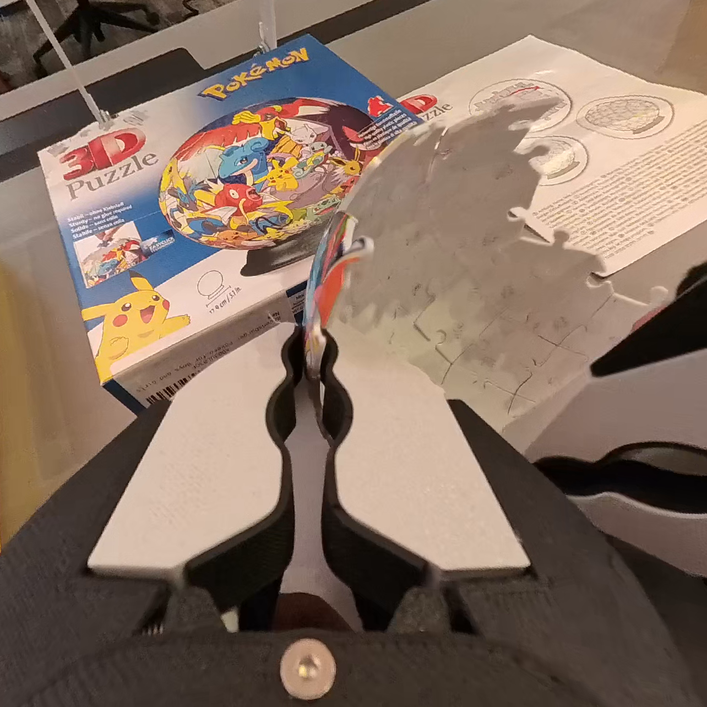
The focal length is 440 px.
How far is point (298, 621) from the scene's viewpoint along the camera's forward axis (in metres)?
0.157

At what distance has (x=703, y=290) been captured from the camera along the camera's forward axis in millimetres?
93

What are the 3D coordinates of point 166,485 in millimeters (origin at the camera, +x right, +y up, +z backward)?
(-32, -23, -72)

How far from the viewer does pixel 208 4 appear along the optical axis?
2.412 meters

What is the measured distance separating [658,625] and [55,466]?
9.03 inches

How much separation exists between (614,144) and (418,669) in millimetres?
319

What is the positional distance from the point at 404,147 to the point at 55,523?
4.57 inches

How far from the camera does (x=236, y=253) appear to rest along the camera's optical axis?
19.6cm

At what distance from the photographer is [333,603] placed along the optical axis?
160 millimetres

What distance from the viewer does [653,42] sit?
0.343 meters

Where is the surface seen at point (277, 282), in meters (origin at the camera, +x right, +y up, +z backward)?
(-0.033, 0.029, -0.184)

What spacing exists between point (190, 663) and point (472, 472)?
0.052 m

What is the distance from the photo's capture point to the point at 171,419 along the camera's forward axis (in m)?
0.086

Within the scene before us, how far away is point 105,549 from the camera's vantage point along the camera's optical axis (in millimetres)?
61

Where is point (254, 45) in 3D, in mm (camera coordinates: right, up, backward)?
(-99, 298, -429)

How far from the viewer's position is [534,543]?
0.068 metres
